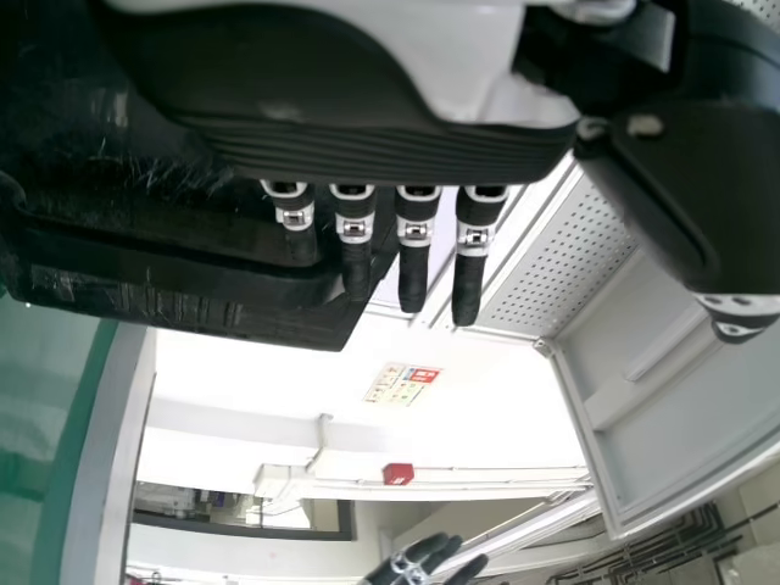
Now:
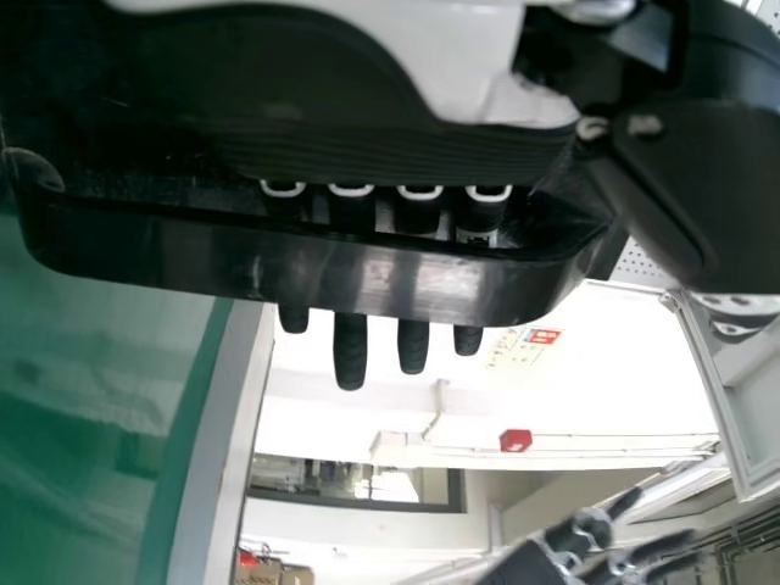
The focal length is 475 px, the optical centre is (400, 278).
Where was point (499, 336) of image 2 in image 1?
[379, 374]
